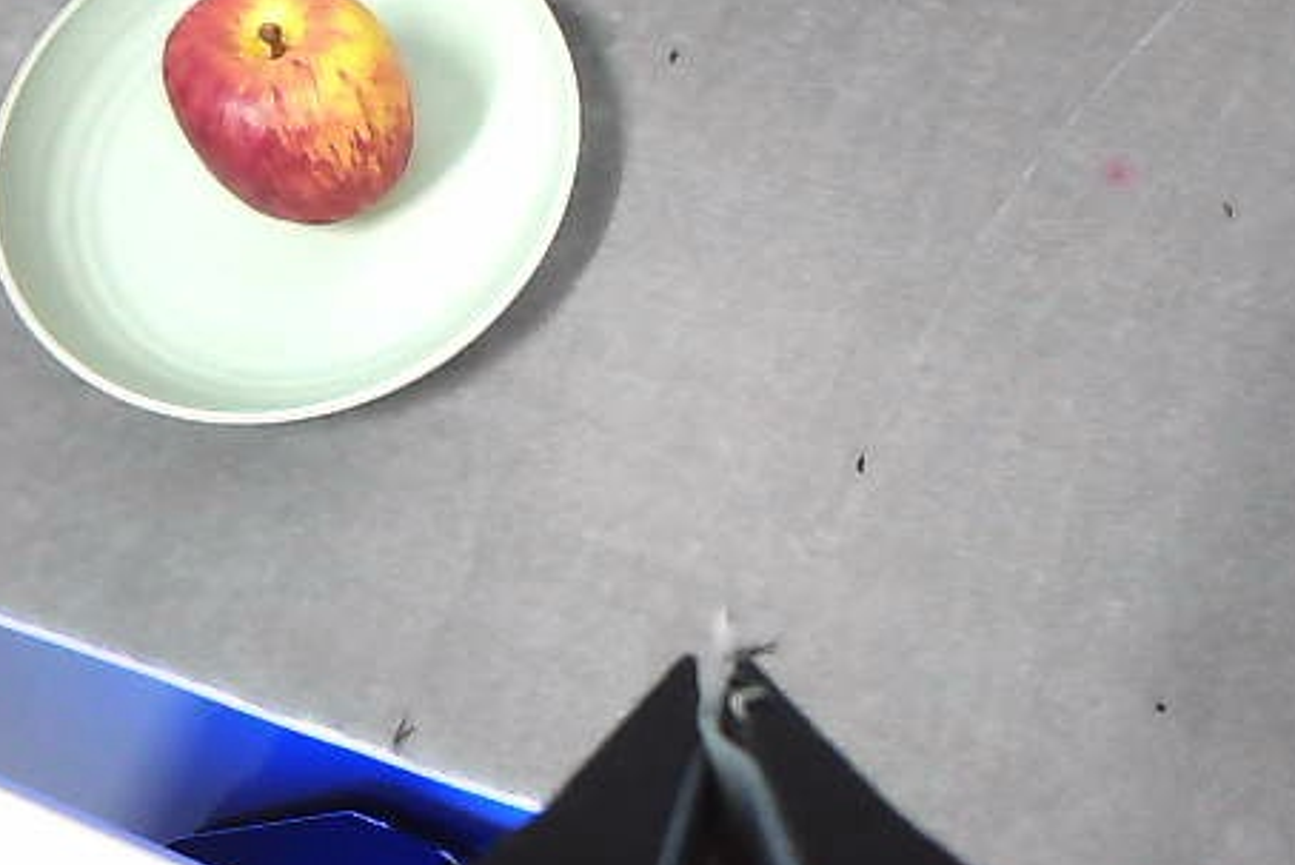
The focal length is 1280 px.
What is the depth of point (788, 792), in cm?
9.9
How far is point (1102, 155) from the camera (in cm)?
43.2
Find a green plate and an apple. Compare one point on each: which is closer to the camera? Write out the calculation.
Green plate: at (192, 304), depth: about 42.8 cm
Apple: at (286, 87), depth: about 38.0 cm
Compare the depths: 38.0 < 42.8
Closer: apple
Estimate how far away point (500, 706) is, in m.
0.387
